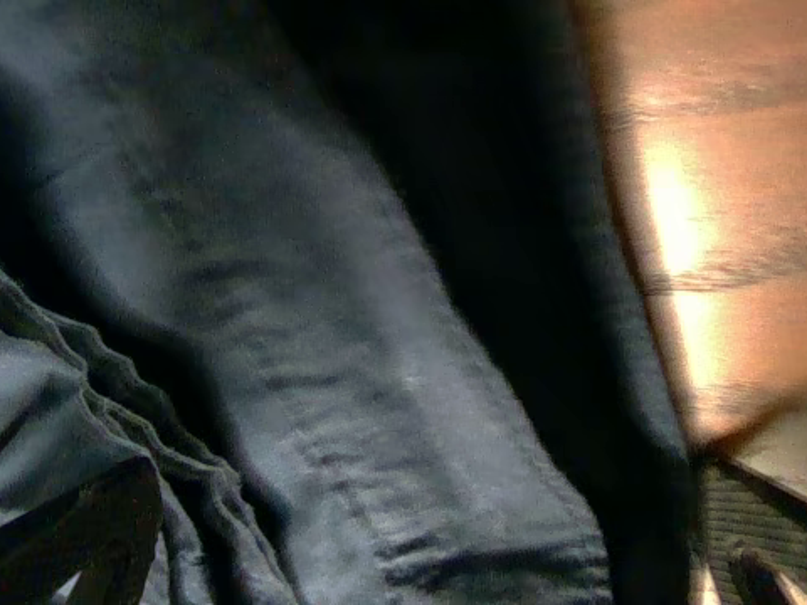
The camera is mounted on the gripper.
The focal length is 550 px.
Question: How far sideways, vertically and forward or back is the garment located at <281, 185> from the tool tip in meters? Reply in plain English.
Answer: Estimate: 0.023m to the left, 0.051m up and 0.015m forward.

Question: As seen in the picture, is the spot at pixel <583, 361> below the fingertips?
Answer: No.

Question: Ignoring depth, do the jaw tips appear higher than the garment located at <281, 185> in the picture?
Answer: No.

